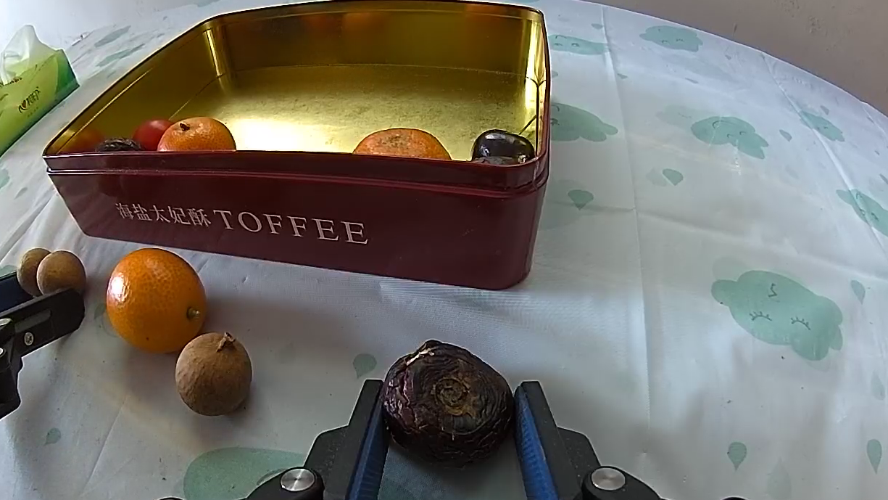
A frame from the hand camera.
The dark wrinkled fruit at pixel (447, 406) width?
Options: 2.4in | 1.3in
1.3in
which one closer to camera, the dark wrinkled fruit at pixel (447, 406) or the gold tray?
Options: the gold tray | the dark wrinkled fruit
the dark wrinkled fruit
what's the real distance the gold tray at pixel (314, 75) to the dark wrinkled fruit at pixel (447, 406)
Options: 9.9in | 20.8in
9.9in
